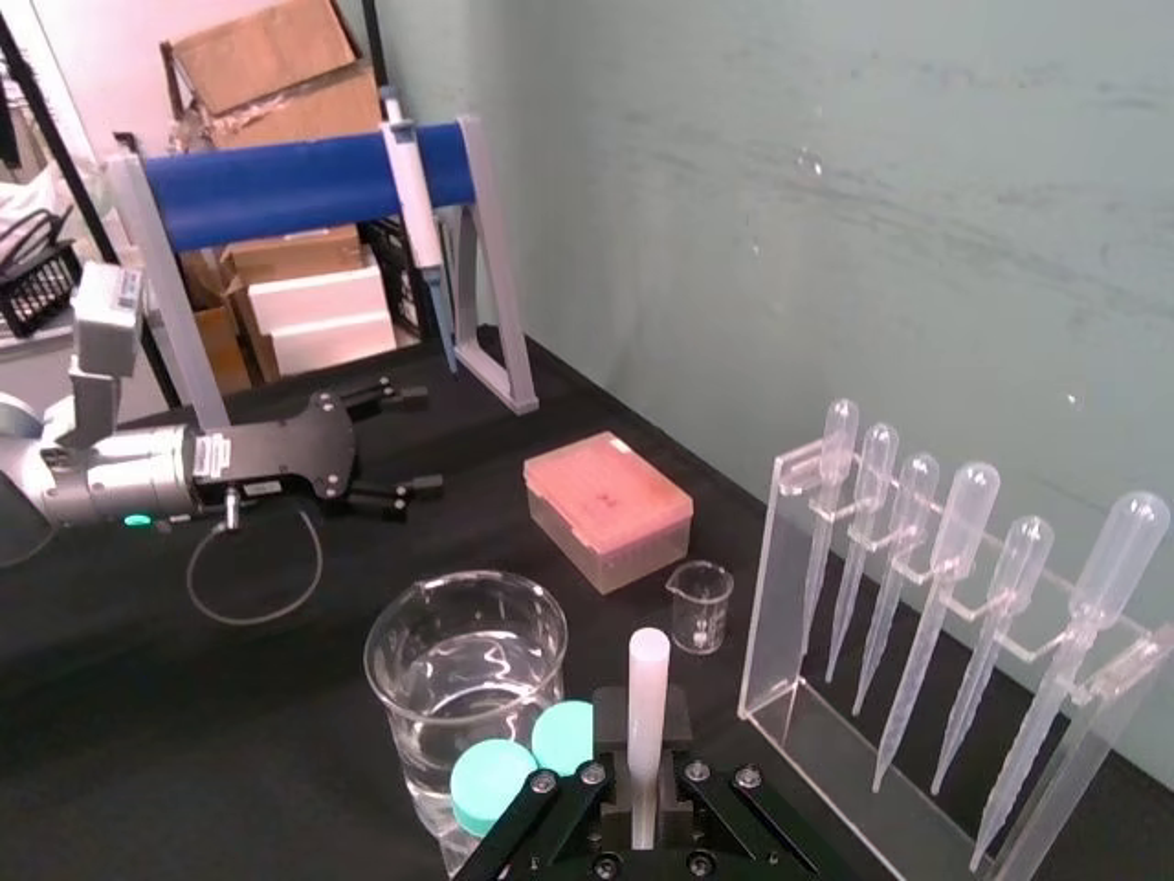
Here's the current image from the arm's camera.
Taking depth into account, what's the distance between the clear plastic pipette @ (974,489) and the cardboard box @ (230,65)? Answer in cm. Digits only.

182.4

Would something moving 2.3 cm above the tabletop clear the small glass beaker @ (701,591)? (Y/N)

N

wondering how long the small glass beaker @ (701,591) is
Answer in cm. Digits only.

5.9

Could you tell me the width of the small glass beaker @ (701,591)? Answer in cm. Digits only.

3.4

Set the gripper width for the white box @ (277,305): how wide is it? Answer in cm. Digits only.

10.8

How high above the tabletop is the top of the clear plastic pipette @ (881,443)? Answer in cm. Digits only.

21.8

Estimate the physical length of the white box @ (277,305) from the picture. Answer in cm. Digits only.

30.5

